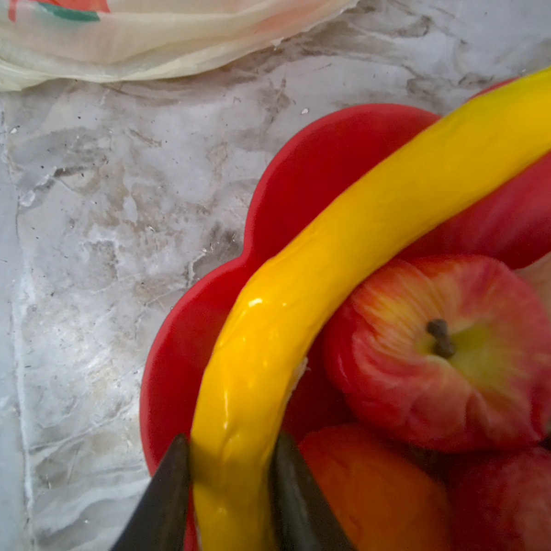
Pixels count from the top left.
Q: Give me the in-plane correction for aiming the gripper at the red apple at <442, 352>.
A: Right 6.1 cm / up 2.8 cm.
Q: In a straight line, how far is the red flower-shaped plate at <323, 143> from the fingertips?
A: Approx. 10.3 cm.
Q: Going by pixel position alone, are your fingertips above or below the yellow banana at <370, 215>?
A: Below.
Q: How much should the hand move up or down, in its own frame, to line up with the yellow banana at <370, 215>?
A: Up 6.3 cm.
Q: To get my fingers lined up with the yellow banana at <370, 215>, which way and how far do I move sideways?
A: Right 3.7 cm.
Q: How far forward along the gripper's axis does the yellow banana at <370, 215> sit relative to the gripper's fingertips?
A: Approx. 2.1 cm.
